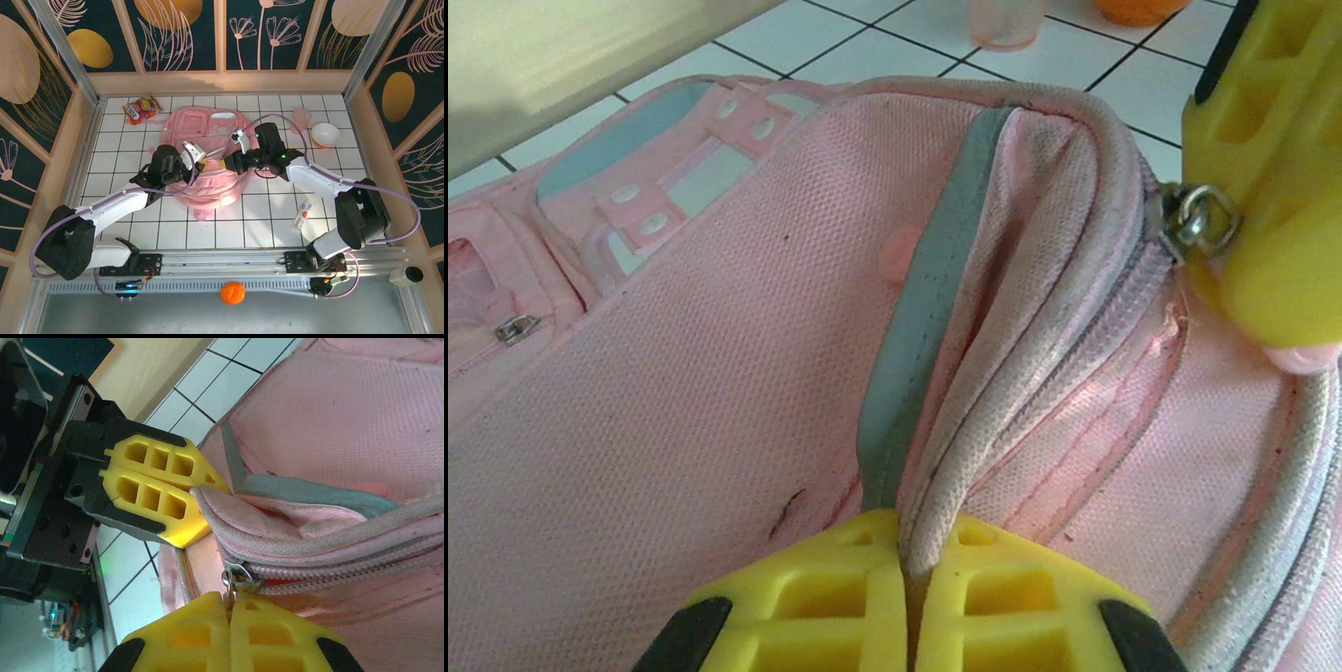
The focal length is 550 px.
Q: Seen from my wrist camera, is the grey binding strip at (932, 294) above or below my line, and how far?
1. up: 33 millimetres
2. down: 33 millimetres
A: 1
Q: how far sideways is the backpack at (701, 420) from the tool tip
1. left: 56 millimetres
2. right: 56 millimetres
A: 1
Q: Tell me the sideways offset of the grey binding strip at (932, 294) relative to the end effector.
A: Right: 6 millimetres
